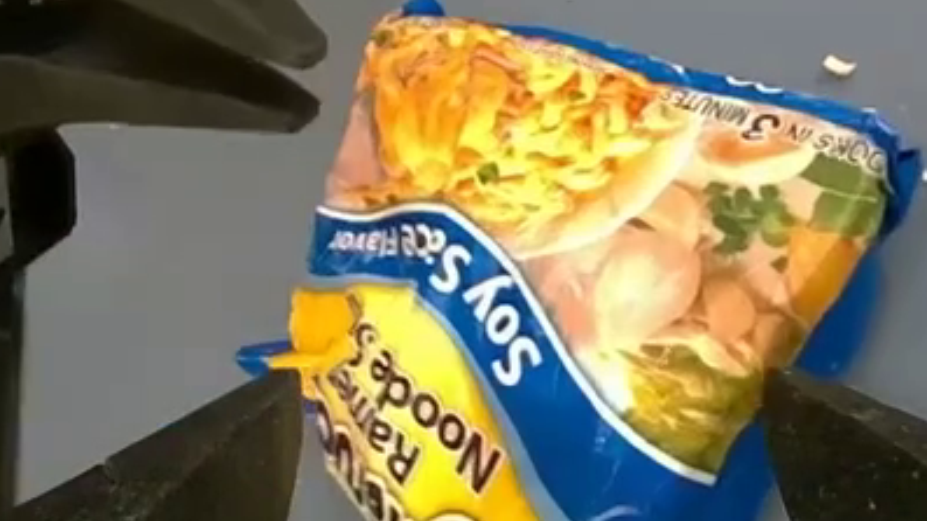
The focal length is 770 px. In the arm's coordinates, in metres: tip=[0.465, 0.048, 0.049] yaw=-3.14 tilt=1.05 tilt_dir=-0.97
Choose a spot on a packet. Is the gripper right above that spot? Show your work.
Packet: at (577, 330)
Where the gripper would land: (597, 426)
Gap right in the image ≈ -0.001 m
Gap up in the image ≈ 0.015 m
Image right, in the arm's axes = (cos(yaw), sin(yaw)) = (cos(-3.14), sin(-3.14)) = (-1.000, -0.002)
Image up, in the arm's axes = (-sin(yaw), cos(yaw)) = (0.002, -1.000)
Move = gap right * image right + gap up * image up = -0.001 * (-1.000, -0.002) + 0.015 * (0.002, -1.000) = (0.001, -0.015) m
Target = tip + move = (0.465, 0.048) + (0.001, -0.015) = (0.466, 0.033) m
Length of the move = sqrt(0.001^2 + (-0.015)^2) = 0.015 m
Lined up (within 0.02 m)? 0.015 < 0.02, so yes
